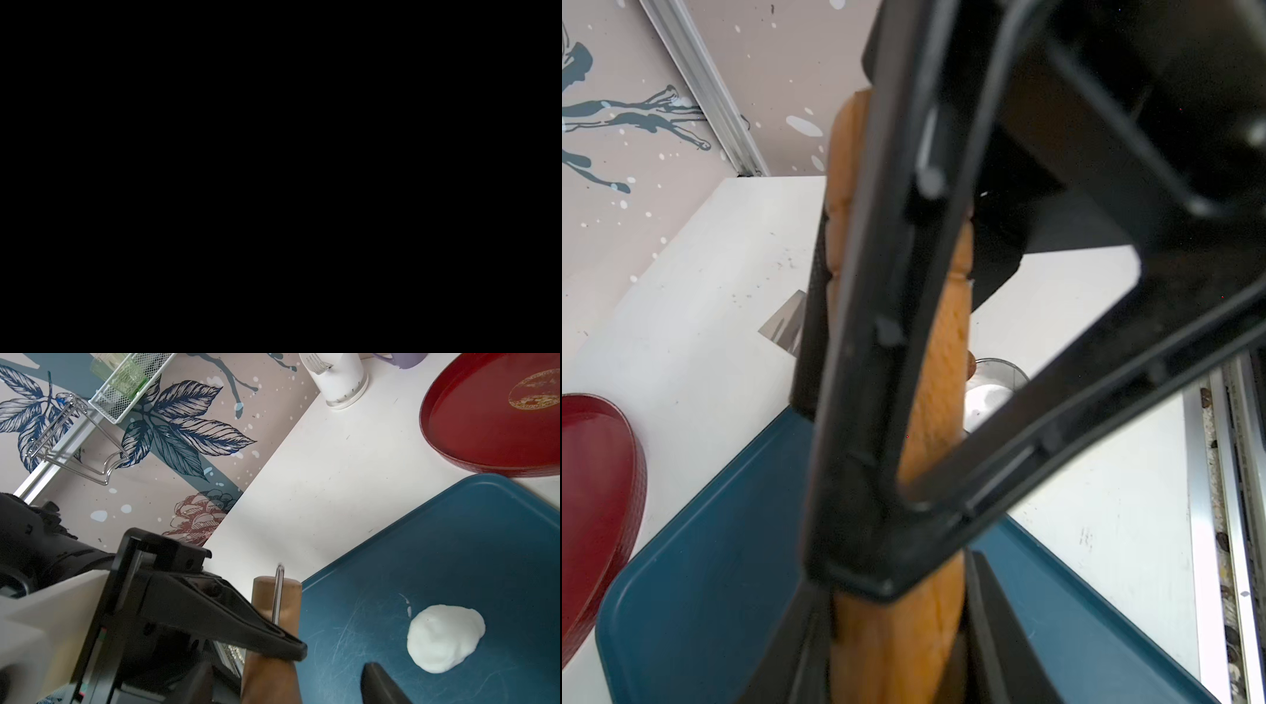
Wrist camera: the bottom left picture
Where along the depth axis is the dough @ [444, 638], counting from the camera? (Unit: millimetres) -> 250 millimetres
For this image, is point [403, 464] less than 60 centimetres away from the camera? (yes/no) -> yes
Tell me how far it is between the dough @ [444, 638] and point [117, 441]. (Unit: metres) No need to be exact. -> 0.73 metres
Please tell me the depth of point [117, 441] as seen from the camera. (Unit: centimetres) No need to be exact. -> 60 centimetres
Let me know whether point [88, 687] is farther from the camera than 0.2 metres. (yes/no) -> no
